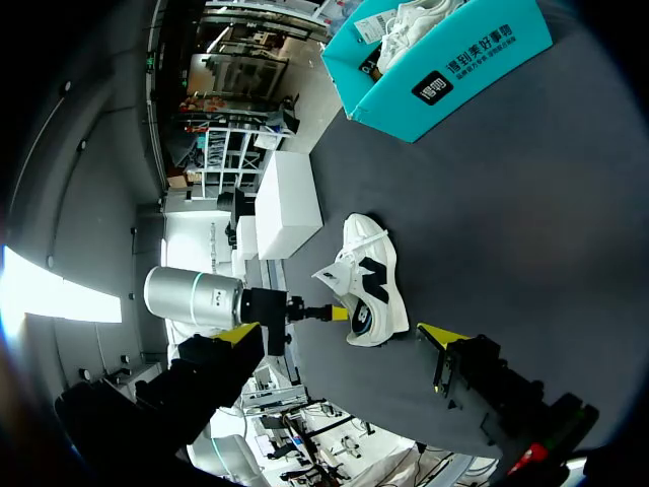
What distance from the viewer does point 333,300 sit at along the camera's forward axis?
2.165ft

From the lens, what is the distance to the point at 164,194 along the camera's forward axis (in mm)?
3857

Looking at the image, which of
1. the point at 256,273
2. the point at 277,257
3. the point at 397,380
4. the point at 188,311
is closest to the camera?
the point at 188,311

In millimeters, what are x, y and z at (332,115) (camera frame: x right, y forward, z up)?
(-86, 2071, 1526)

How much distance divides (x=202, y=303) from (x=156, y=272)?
4.54 inches

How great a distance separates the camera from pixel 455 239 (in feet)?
1.033

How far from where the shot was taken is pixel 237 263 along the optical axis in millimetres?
2589

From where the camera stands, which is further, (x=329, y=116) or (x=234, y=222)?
(x=234, y=222)

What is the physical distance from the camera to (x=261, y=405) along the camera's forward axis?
5.585 feet

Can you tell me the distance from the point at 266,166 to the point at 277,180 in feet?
12.295

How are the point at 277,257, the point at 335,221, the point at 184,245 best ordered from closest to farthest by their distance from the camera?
the point at 335,221, the point at 277,257, the point at 184,245

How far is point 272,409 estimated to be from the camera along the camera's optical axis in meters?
1.823

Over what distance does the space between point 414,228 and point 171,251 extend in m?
5.352

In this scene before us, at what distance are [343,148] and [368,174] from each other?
0.150 m

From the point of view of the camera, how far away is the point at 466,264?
0.979 ft

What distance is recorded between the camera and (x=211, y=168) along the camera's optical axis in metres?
3.347

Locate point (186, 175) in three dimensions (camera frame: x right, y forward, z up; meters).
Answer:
(-3.417, 3.622, 1.664)

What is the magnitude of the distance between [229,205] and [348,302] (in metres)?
4.701

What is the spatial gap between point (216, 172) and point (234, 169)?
0.848m

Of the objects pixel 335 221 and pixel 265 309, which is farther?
pixel 335 221

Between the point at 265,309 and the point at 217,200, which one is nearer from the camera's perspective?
the point at 265,309

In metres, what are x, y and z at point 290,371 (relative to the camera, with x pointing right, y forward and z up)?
(-0.329, 1.235, -0.817)

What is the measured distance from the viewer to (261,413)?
1.624 metres
